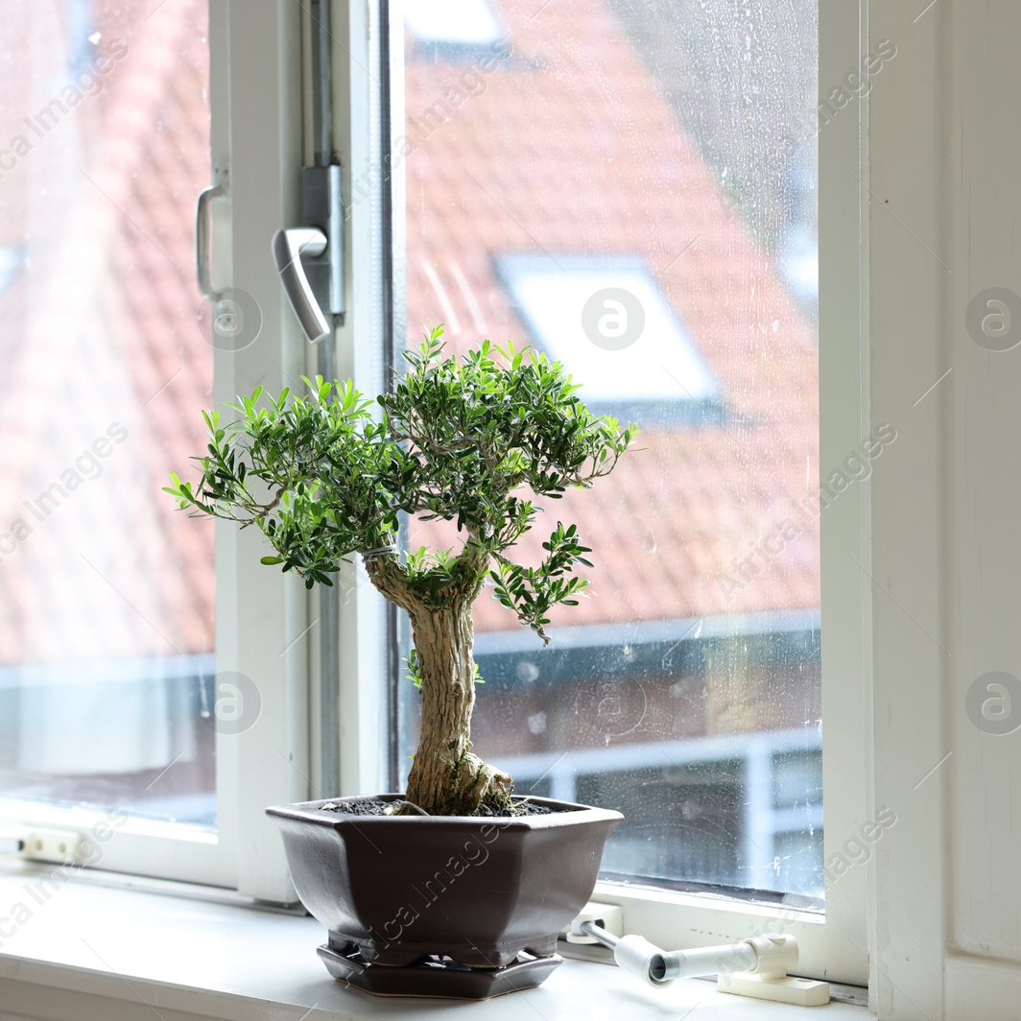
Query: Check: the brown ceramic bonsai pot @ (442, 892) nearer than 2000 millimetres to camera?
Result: yes
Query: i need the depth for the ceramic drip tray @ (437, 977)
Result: Roughly 111.5 centimetres.
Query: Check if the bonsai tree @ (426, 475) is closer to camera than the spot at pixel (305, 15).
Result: yes
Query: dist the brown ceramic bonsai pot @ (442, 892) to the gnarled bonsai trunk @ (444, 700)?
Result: They're about 11.3 centimetres apart.
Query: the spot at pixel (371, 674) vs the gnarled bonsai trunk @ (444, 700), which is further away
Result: Probably the spot at pixel (371, 674).
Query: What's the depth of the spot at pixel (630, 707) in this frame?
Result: Roughly 123.6 centimetres from the viewpoint.
